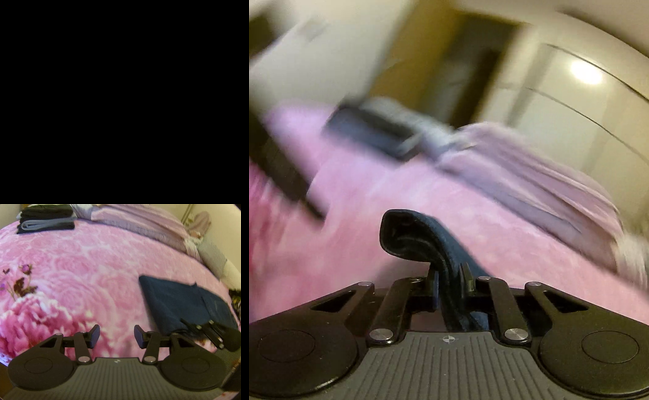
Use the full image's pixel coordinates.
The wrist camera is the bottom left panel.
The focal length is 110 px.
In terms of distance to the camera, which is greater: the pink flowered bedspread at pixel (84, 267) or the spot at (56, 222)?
The spot at (56, 222)
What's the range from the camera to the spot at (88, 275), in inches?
10.2 inches
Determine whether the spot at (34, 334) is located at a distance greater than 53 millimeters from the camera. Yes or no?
Yes
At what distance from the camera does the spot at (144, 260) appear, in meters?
0.418 meters
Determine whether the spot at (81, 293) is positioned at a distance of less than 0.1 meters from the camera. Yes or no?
No
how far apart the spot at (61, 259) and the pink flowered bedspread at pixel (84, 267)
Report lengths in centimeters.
7.4 centimeters
